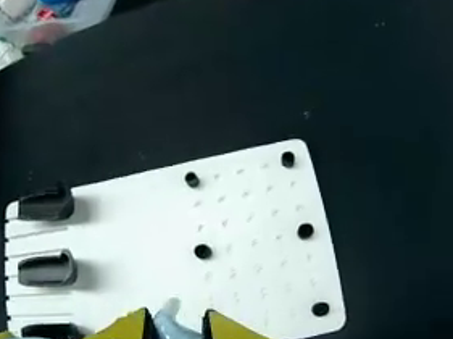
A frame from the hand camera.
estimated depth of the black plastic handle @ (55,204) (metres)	0.279
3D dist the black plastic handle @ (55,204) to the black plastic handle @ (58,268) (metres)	0.056
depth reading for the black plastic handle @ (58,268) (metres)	0.261
